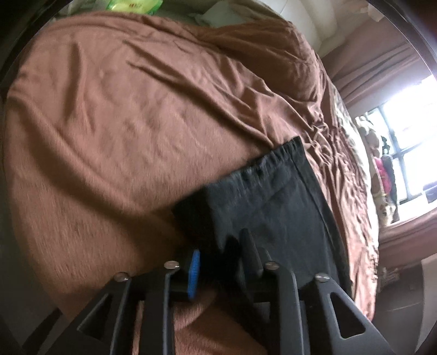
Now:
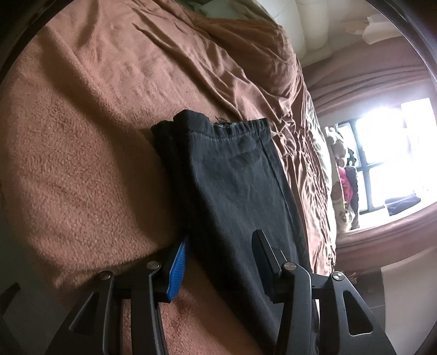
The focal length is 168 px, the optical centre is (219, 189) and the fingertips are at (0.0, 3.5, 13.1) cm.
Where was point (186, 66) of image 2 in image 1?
[199, 98]
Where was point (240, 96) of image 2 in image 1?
[267, 113]
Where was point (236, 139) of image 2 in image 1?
[269, 177]
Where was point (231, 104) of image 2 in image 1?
[258, 131]
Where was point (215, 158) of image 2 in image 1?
[247, 213]
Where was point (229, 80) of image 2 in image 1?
[251, 99]
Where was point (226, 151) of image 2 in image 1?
[258, 197]
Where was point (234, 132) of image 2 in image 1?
[265, 171]
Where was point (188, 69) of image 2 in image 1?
[202, 101]
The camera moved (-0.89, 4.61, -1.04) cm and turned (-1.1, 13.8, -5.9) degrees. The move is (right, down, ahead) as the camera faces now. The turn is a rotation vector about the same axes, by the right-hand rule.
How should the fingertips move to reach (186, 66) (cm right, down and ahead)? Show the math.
Same point in image 1: (199, 98)
Lens distortion: too large to triangulate
Depth ≈ 16.6 cm
Right of the camera ≈ -4.1 cm
Down from the camera ≈ -15.4 cm
Offset = (right, down, depth) - fingertips = (-4.1, -15.4, 16.6) - (0.0, 3.5, 13.1) = (-4.1, -18.9, 3.5) cm
Between the fingers? no
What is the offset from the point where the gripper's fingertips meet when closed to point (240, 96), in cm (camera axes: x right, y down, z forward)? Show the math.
Same point in image 1: (267, 113)
Lens distortion: too large to triangulate
Depth ≈ 27.6 cm
Right of the camera ≈ 3.9 cm
Down from the camera ≈ -17.2 cm
Offset = (right, down, depth) - fingertips = (3.9, -17.2, 27.6) - (0.0, 3.5, 13.1) = (3.9, -20.7, 14.5) cm
Between the fingers? no
